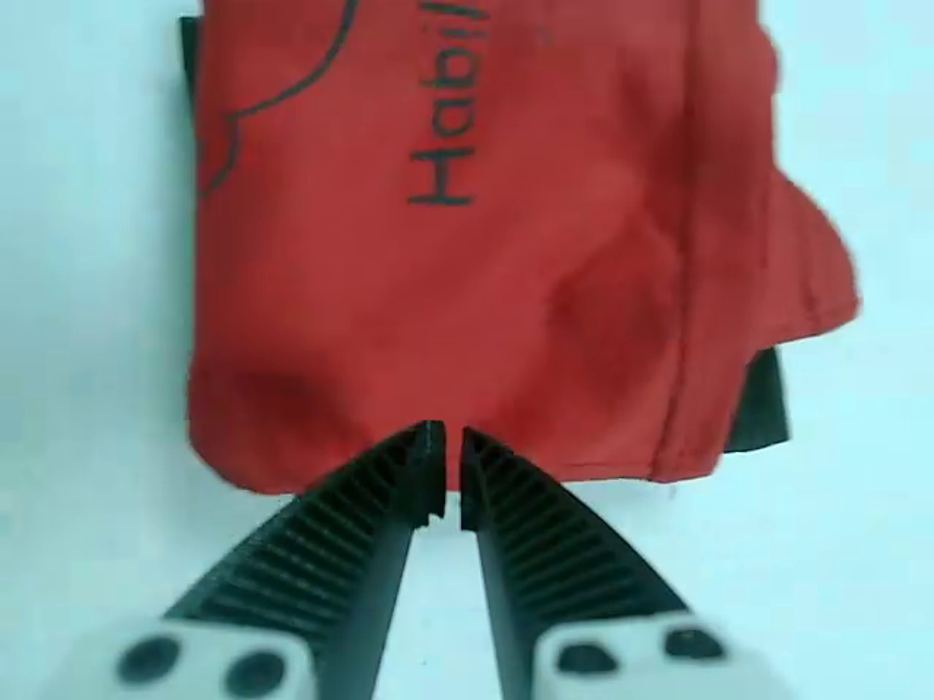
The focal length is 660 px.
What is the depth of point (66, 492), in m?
0.21
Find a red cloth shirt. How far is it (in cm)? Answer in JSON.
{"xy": [514, 219], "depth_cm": 17.5}
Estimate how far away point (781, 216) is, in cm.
16.5
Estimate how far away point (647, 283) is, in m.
0.17
